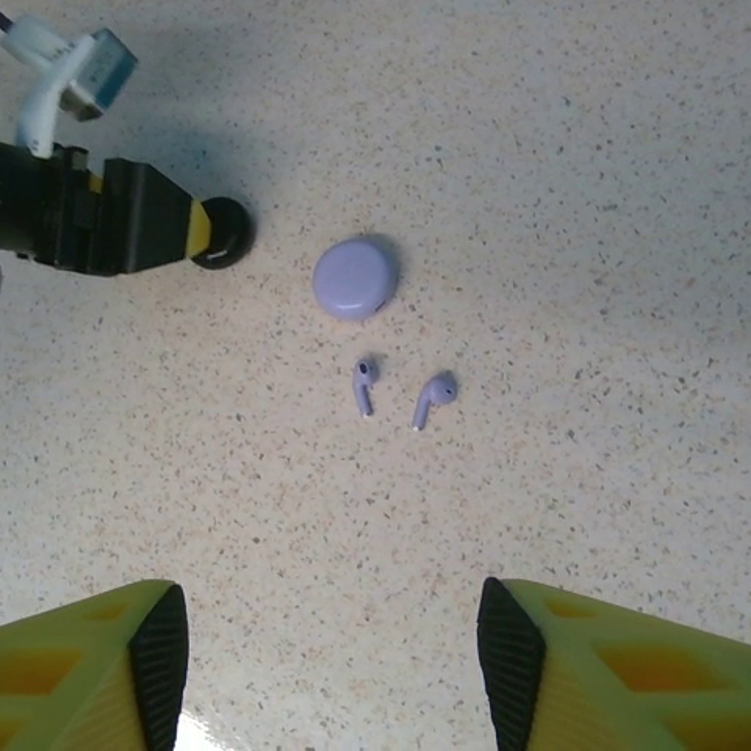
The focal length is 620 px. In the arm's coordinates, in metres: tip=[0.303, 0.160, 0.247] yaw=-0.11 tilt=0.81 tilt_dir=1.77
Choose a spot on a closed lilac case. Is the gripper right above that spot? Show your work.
Closed lilac case: at (355, 277)
Spot straight below the gripper: (478, 583)
Offset right in the picture ≈ -0.053 m
Offset up in the picture ≈ 0.168 m
Picture right, in the arm's axes = (cos(yaw), sin(yaw)) = (cos(-0.11), sin(-0.11)) = (0.994, -0.110)
Picture up, in the arm's axes = (-sin(yaw), cos(yaw)) = (0.110, 0.994)
Move = offset right · picture right + offset up · picture up = -0.053 · (0.994, -0.110) + 0.168 · (0.110, 0.994) = (-0.034, 0.173) m
Target = tip + move = (0.303, 0.160) + (-0.034, 0.173) = (0.269, 0.333) m
Length of the move = √((-0.034)² + 0.173²) = 0.176 m
Lined up (within 0.02 m)? 0.176 ≥ 0.02, so no
